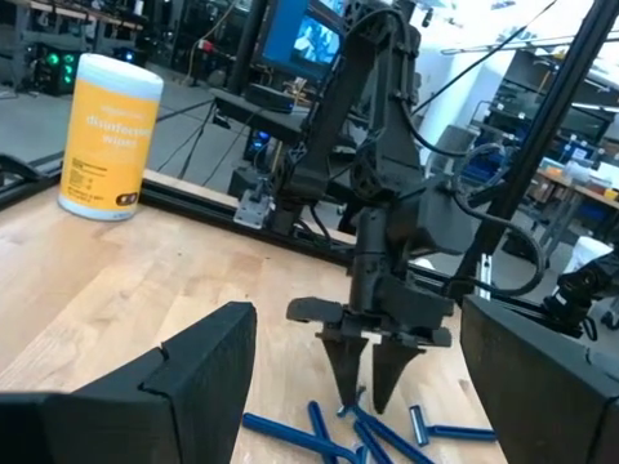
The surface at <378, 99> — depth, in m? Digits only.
0.487
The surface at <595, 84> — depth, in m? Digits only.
5.225
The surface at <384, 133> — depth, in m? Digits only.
0.457
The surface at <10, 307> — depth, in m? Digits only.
0.397
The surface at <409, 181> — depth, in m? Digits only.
0.447
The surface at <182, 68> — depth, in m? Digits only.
5.518
